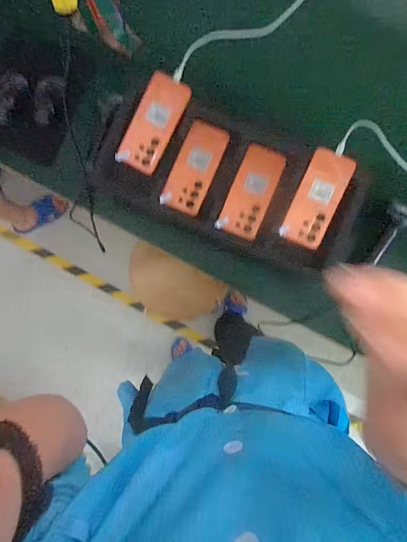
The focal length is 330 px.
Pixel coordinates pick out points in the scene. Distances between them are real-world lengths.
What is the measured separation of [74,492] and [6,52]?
35.21 inches

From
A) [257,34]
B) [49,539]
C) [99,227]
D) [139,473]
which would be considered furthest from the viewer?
[99,227]

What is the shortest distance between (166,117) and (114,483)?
566 millimetres

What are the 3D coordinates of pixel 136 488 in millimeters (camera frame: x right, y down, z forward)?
(-57, 185, 280)

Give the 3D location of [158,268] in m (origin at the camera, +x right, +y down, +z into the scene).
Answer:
(-0.143, -0.008, 1.039)

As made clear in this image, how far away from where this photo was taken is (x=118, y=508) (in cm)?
26.2

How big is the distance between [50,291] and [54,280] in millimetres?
52

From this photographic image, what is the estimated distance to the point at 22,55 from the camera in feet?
2.488

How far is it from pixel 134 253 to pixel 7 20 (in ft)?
2.024

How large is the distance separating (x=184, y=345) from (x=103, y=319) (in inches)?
14.80

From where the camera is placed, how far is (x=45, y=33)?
0.782m

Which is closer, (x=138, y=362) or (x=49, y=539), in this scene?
(x=49, y=539)

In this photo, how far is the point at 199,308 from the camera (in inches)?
44.12

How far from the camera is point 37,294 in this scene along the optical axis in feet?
4.524

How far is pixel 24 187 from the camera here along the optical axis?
127.5 centimetres

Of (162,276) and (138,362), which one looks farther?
(138,362)

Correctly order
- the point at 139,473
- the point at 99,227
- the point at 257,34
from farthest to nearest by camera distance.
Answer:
the point at 99,227, the point at 257,34, the point at 139,473

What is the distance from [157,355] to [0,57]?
1.085 m

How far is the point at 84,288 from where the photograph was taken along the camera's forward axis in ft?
4.557

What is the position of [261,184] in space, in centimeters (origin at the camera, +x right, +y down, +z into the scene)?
(10.8, -16.1, 61.4)

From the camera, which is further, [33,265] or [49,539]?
[33,265]

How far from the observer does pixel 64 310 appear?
139.4 cm
